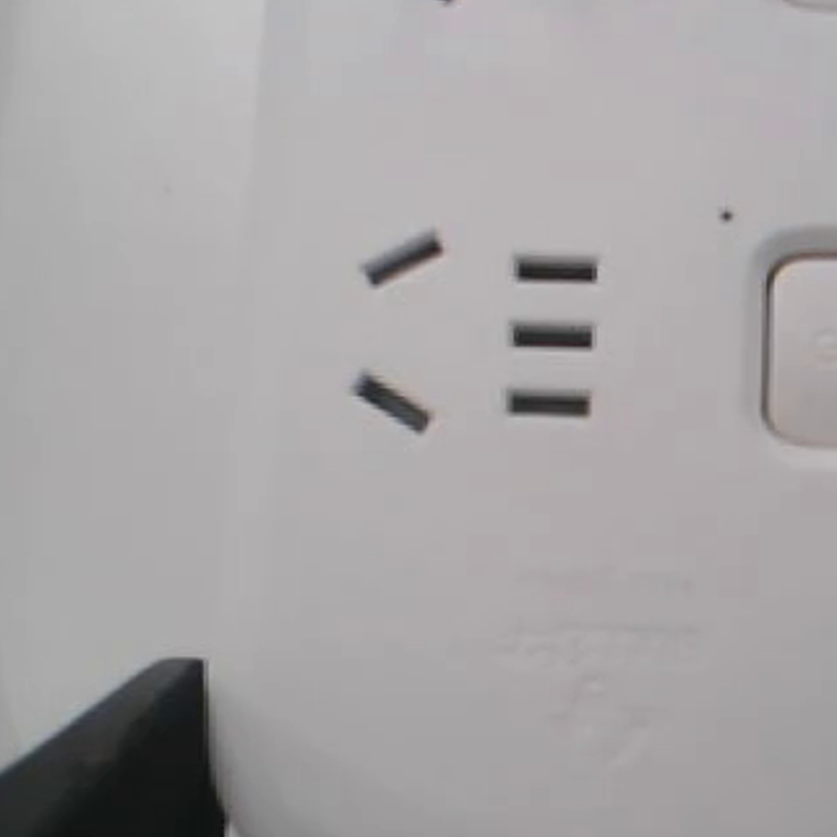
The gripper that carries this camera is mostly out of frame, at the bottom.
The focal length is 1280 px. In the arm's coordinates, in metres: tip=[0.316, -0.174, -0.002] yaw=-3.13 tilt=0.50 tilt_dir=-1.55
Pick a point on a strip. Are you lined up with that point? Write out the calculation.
Strip: pixel (593, 543)
Spot straight below the gripper: (605, 797)
Offset right in the image ≈ -0.001 m
Offset up in the image ≈ 0.023 m
Image right, in the arm's axes = (cos(yaw), sin(yaw)) = (cos(-3.13), sin(-3.13)) = (-1.000, -0.012)
Image up, in the arm's axes = (-sin(yaw), cos(yaw)) = (0.012, -1.000)
Move = offset right × image right + offset up × image up = -0.001 × (-1.000, -0.012) + 0.023 × (0.012, -1.000) = (0.001, -0.023) m
Target = tip + move = (0.316, -0.174) + (0.001, -0.023) = (0.317, -0.197) m
Distance to move = √(0.001² + (-0.023)²) = 0.023 m
Lined up (within 0.02 m)? 0.023 ≥ 0.02, so no
